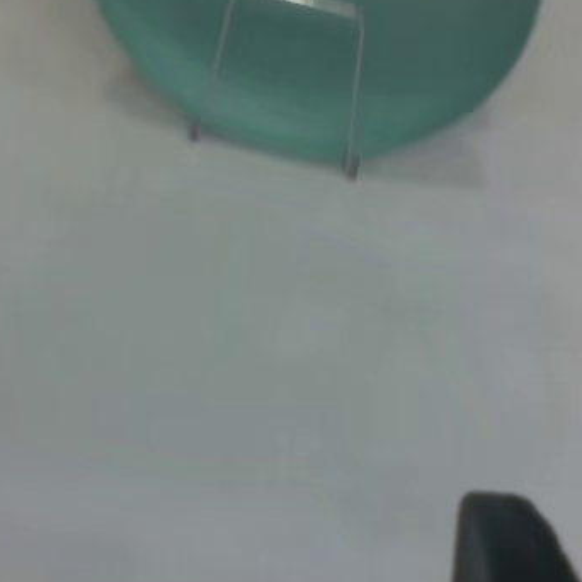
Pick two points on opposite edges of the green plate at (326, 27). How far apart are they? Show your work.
Physical span ≈ 20.3 cm
Opposite edges: (111, 27), (531, 27)
Span in pixels = 531 - 111 = 420 px
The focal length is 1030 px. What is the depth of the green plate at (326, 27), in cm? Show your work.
Distance = focal length · physical span / span in pixels = 1030 · 20.3 / 420 = 49.8 cm
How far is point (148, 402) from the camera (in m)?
0.470
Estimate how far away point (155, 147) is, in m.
0.543
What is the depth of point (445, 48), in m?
0.509
